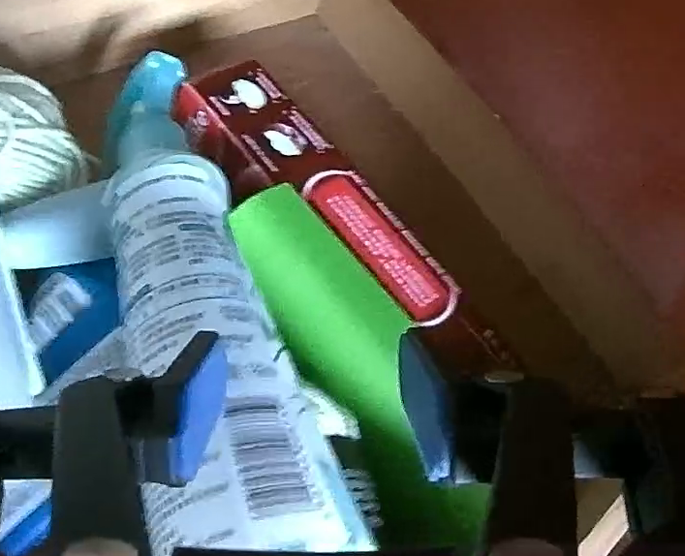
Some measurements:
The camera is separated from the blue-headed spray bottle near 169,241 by 8.5 inches.
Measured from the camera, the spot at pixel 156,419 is 4.0 inches away.
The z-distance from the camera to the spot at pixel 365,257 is 10.9 inches.
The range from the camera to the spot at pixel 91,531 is 2.5 inches.
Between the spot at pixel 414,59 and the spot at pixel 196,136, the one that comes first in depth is the spot at pixel 196,136.
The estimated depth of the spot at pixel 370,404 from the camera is 9.5 inches.
